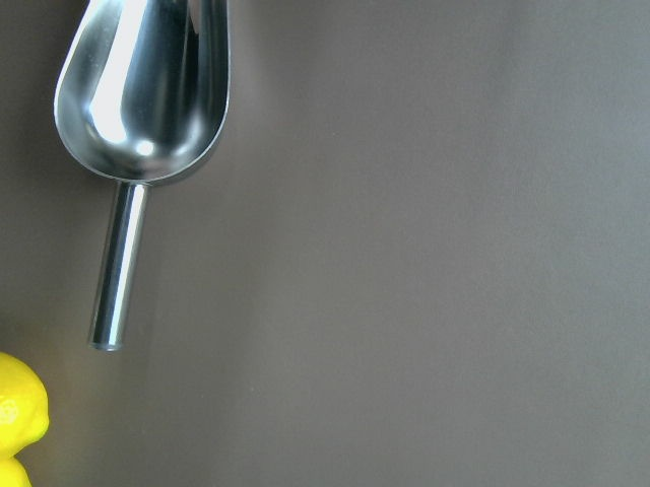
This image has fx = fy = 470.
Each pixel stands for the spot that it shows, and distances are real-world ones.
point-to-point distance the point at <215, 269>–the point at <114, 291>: 68 millimeters
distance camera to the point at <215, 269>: 310 millimeters
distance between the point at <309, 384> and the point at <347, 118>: 177 millimeters
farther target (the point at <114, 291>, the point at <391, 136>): the point at <391, 136>
